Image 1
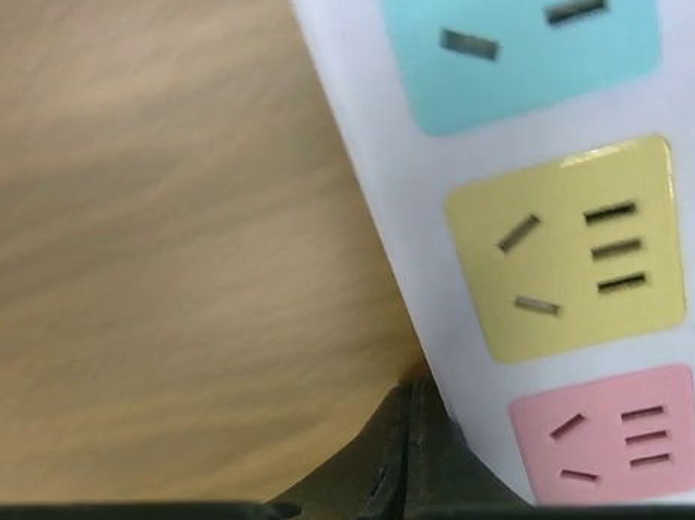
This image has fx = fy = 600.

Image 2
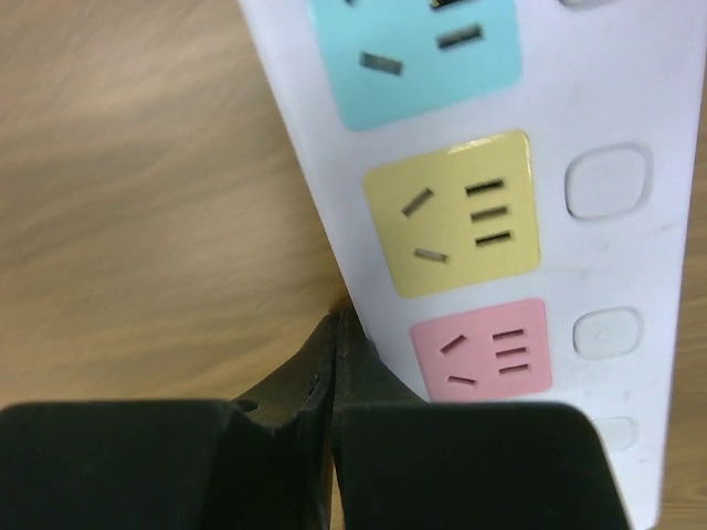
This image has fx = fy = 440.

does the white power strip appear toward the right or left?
Right.
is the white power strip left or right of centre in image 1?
Right.
